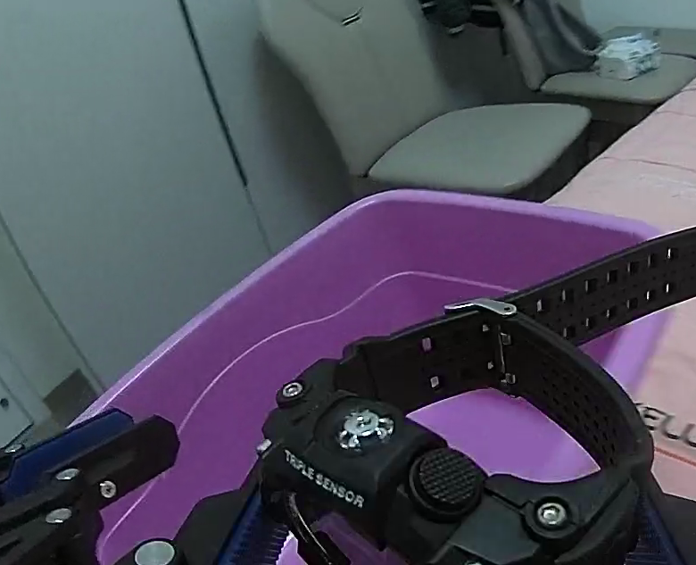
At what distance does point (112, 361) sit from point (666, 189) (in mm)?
1104

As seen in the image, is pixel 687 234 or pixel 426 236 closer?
pixel 687 234

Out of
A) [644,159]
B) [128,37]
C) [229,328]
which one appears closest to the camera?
[229,328]

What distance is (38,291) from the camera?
0.99 m

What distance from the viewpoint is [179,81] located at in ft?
3.48

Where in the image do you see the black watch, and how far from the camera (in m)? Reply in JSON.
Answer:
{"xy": [448, 479], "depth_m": 0.080}

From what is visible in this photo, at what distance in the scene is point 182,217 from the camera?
1.15 metres

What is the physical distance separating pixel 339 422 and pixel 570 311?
0.07 meters

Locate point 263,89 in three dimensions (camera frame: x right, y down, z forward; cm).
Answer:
(-20.2, -43.4, 118.5)

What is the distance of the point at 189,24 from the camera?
3.391 ft

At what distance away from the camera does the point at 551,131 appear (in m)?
1.01

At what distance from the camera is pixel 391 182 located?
1.08 m

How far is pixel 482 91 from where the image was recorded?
1.64 metres

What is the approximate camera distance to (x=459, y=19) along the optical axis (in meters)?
1.32

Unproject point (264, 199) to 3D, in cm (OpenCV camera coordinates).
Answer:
(-19.9, -19.4, 127.0)

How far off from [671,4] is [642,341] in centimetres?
192.8

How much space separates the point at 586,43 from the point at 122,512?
1.41 meters

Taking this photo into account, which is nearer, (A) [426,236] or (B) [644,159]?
(A) [426,236]
